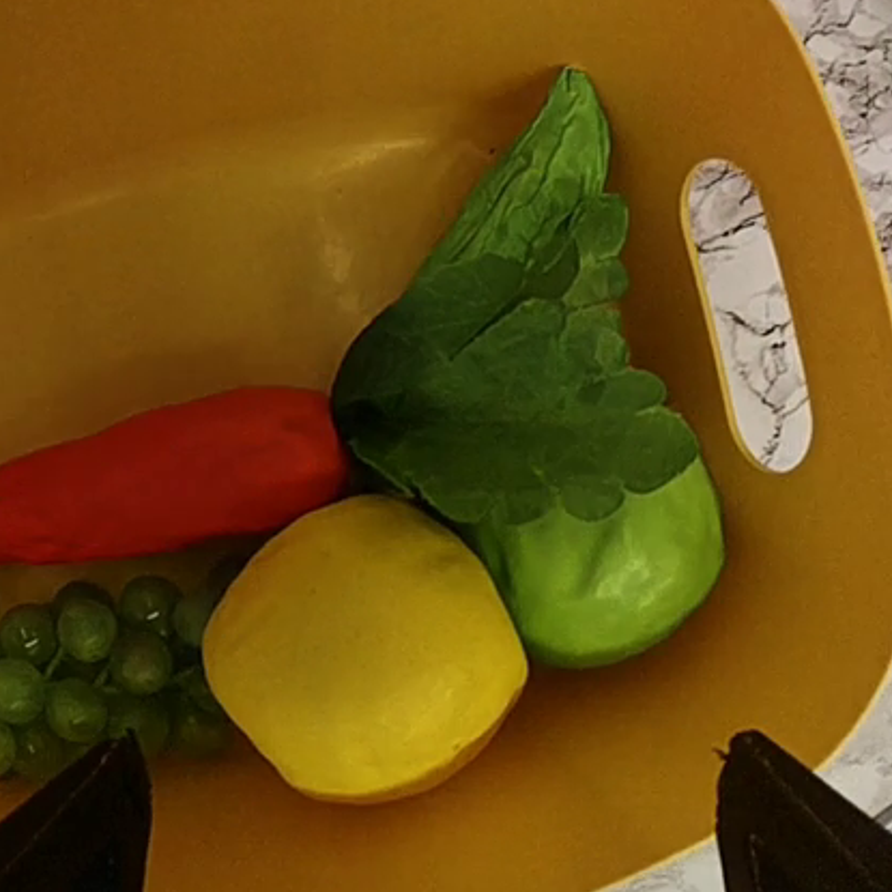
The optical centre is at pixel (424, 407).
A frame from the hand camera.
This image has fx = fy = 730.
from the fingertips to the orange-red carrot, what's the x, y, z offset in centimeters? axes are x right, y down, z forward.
(-4.9, -3.9, 8.7)
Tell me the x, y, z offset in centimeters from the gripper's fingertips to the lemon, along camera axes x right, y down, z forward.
(-1.4, 0.0, 5.5)
